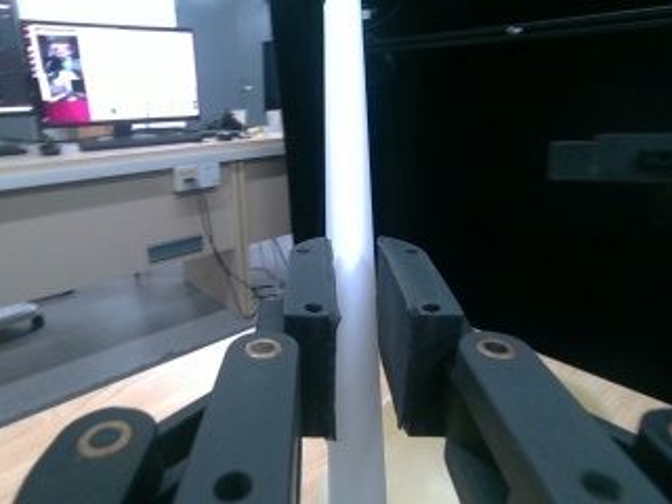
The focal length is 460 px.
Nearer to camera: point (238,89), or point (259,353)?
point (259,353)
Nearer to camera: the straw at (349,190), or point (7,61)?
the straw at (349,190)
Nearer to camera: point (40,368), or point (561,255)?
point (561,255)
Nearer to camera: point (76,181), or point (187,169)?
point (76,181)
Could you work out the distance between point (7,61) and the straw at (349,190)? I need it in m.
1.8 metres
